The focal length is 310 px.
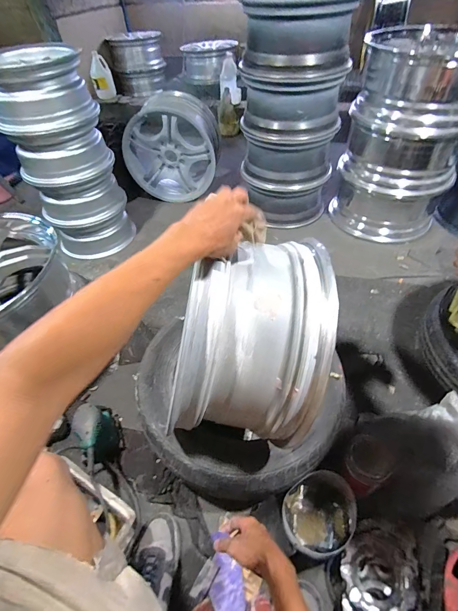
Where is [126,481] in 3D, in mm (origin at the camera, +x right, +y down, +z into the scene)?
(-262, 449, 797)

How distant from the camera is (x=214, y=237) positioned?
1.327 feet

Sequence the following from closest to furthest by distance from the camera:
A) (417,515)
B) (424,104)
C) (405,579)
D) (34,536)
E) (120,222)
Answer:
(34,536) → (405,579) → (417,515) → (424,104) → (120,222)

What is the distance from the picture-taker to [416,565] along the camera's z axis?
649mm

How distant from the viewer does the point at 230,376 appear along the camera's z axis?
1.722 feet

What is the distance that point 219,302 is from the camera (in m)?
0.500

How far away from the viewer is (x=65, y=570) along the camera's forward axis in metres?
0.389

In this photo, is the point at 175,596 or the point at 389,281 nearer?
the point at 175,596

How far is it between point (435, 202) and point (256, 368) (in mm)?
1284

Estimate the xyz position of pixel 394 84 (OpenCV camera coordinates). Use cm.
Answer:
(58.2, -77.4, 109.7)

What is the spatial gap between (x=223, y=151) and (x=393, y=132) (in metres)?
1.190

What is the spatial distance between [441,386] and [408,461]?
0.268 meters

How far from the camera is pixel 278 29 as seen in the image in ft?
3.617

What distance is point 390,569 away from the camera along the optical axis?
638 millimetres

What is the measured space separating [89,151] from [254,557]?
1.363 m

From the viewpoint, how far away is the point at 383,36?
114.5cm

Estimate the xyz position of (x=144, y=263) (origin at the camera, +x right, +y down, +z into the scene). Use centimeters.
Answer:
(-9.4, -4.6, 34.5)

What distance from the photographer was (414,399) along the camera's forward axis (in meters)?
0.889

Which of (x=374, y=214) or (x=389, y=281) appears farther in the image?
(x=374, y=214)

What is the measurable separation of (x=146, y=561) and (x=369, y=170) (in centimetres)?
150.6

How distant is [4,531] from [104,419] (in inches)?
17.45

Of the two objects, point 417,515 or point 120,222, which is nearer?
point 417,515

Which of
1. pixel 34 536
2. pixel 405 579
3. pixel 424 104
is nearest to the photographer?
pixel 34 536
